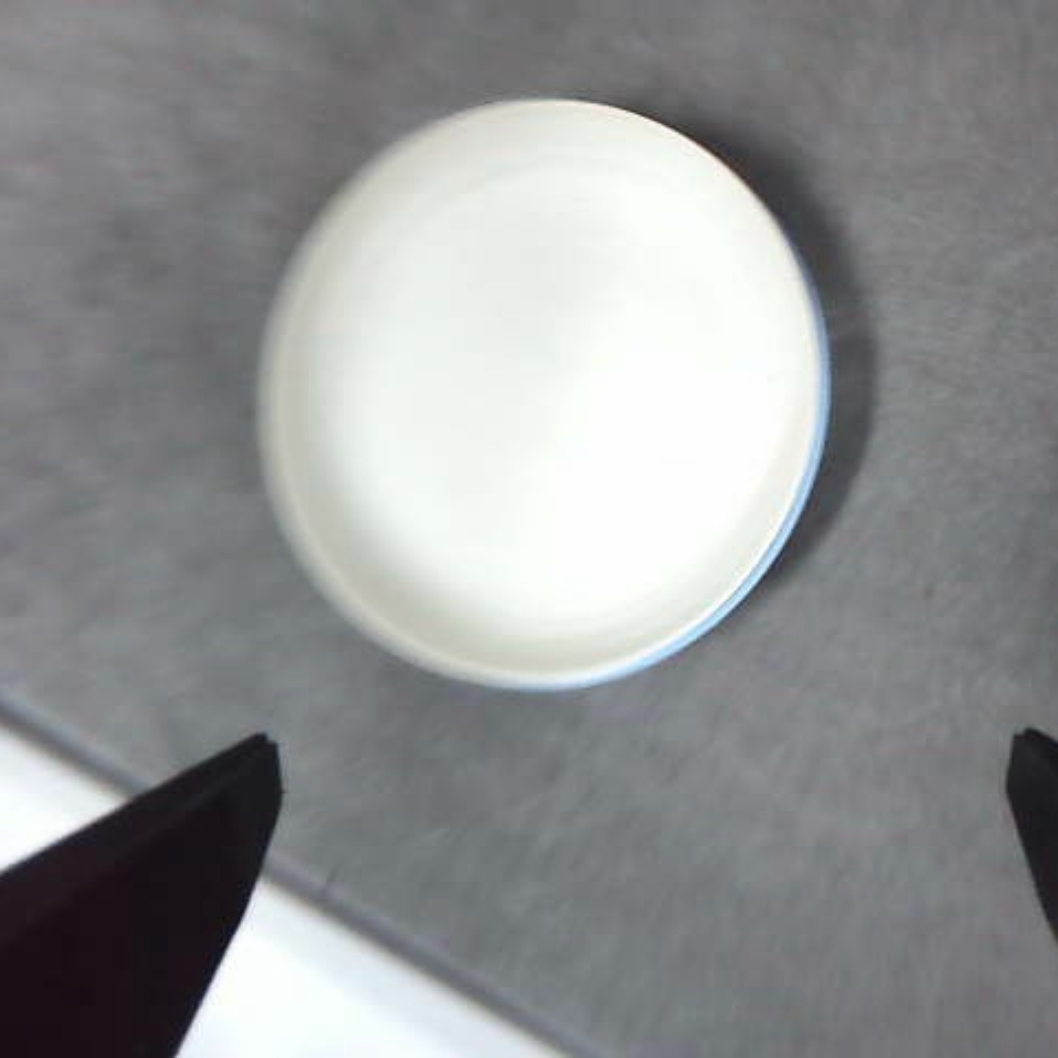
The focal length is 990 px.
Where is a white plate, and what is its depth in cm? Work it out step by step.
Location: (545, 380)
Endpoints: (543, 102), (543, 686)
Size in pixels = 686 - 102 = 584 px
True size ≈ 20.5 cm
Distance from the camera = focal length · true size / size in pixels = 990 · 20.5 / 584 = 34.8 cm
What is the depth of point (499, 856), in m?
0.362
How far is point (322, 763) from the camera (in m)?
0.394
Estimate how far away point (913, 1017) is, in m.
0.305
